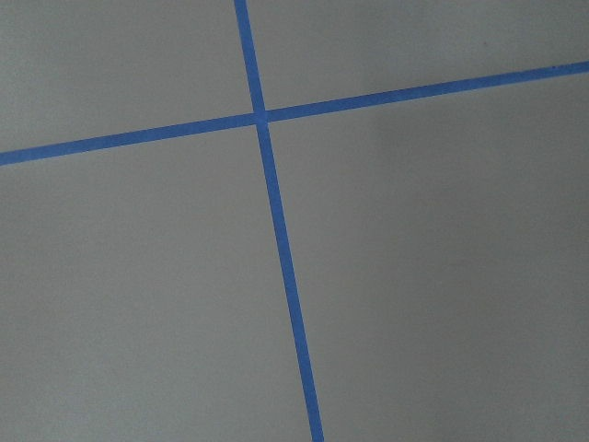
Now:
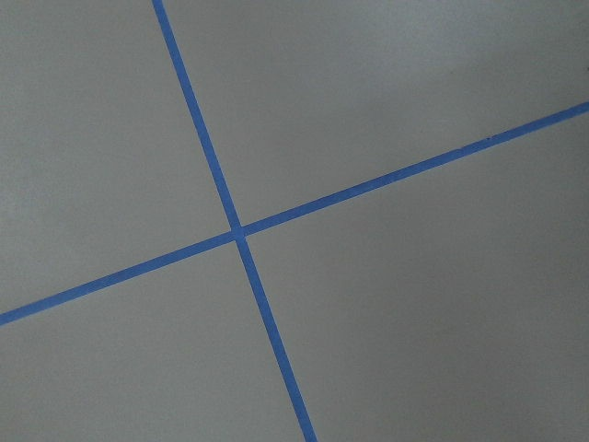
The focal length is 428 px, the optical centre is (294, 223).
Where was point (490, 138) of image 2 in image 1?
[555, 67]
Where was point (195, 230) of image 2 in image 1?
[212, 104]
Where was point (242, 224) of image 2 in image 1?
[267, 108]
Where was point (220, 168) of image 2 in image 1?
[252, 37]
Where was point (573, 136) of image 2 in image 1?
out of view
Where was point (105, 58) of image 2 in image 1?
out of view
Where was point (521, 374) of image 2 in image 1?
[526, 320]
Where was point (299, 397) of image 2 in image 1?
[297, 304]
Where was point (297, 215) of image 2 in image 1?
[330, 109]
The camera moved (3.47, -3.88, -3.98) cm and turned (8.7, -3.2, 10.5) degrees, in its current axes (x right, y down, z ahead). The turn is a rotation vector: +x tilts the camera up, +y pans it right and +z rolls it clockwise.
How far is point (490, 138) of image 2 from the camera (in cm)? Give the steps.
Same point in image 1: (555, 67)
Lens distortion: small
Corrected for the turn = (555, 67) rotated by (-8.7, 3.2, -10.5) degrees = (548, 88)
Shift in x = 548 - 490 = 58 px
Pixels from centre = 548 - 294 = 254 px
Depth = (focal length * move right - pixels from centre * move ahead) / shift = (428 * 3.47 - 254 * (-3.98)) / 58 = (1485.16 - (-1010.92)) / 58 = 2496.08 / 58 = 43.0 cm
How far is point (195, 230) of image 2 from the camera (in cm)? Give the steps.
Same point in image 1: (212, 104)
Lens distortion: small
Corrected for the turn = (212, 104) rotated by (-8.7, 3.2, -10.5) degrees = (225, 186)
Shift in y = 186 - 230 = -44 px
Pixels from centre = 186 - 223 = -37 px
Depth = (focal length * move down - pixels from centre * move ahead) / shift = (428 * (-3.88) - (-37) * (-3.98)) / (-44) = (-1660.64 - 147.26) / (-44) = -1807.9 / (-44) = 41.1 cm
